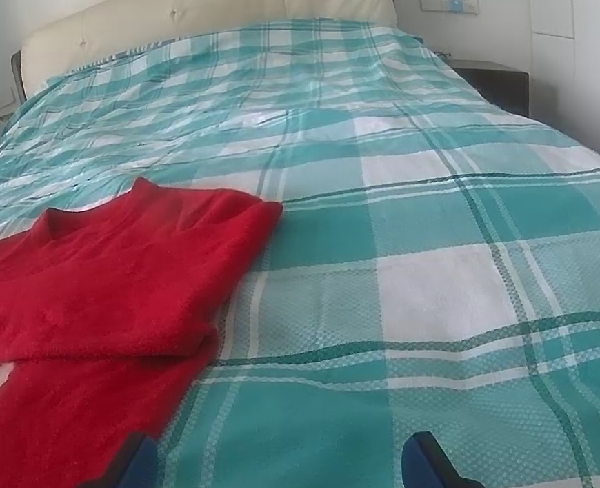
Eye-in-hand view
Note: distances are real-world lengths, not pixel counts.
Q1. Based on this photo, what's the distance between point (514, 141) and point (250, 219)? A rough figure will do.
A1. Roughly 0.28 m in a straight line.

Q2. How much more distant from the viewpoint is the headboard @ (203, 6) than point (198, 243)? A rough figure will do.
A2. Roughly 1.12 m.

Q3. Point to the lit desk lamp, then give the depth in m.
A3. I don't see the lit desk lamp anywhere in the frame.

Q4. depth of the bed @ (479, 282)
A rough figure will do.
A4. Roughly 0.23 m from the viewpoint.

Q5. Can you tell how far the red sweater @ (10, 379) is from the camera? A rough figure will do.
A5. Looks like 0.20 m.

